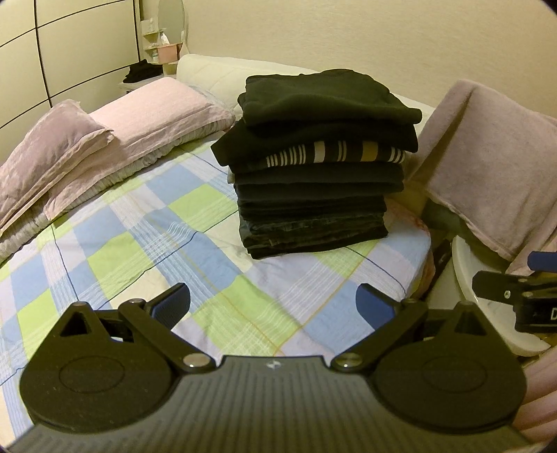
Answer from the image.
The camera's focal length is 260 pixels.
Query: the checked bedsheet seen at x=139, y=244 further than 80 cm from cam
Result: No.
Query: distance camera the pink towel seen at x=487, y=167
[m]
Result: Around 0.413 m.
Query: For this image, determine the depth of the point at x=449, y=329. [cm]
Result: That's 6.8 cm.
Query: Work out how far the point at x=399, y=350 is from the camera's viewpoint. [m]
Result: That's 0.062 m.
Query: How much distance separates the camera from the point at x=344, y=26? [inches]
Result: Somewhere near 26.8 in.
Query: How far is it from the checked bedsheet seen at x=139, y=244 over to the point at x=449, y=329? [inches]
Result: The distance is about 25.7 in.
